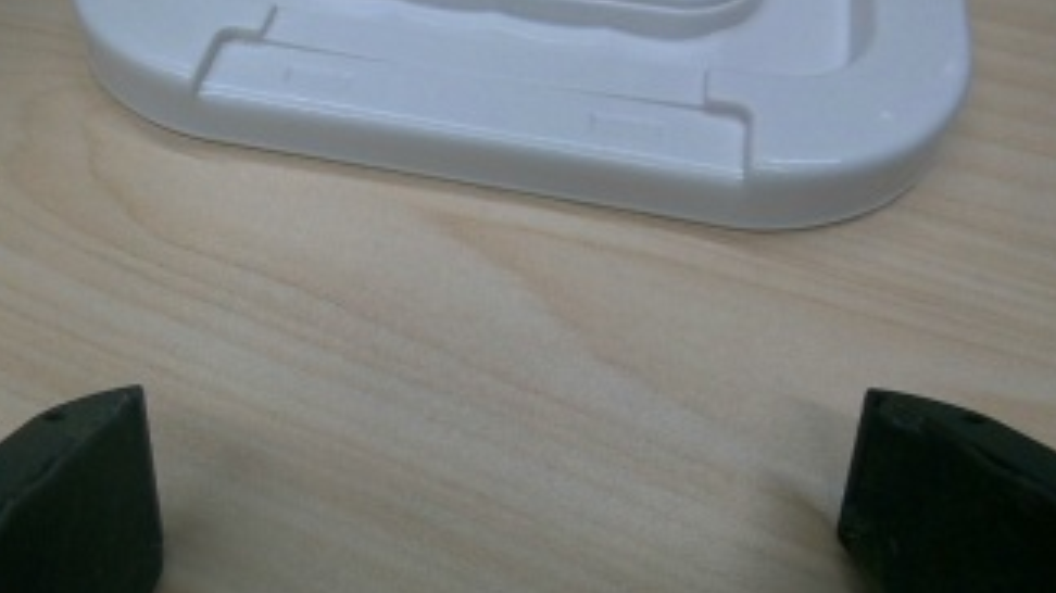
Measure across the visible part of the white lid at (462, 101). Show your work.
Actual size ~ 14.6 cm
Edges: (122, 101), (959, 101)
Size in the image = 959 - 122 = 837 px
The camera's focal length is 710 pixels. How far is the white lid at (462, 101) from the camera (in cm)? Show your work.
Depth = focal length * actual size / size in the image = 710 * 14.6 / 837 = 12.4 cm
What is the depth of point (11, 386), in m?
0.107
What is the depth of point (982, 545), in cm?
6.5
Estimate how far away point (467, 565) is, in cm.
9.5
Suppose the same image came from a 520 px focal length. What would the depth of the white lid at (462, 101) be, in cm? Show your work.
Depth = focal length * actual size / size in the image = 520 * 14.6 / 837 = 9.1 cm
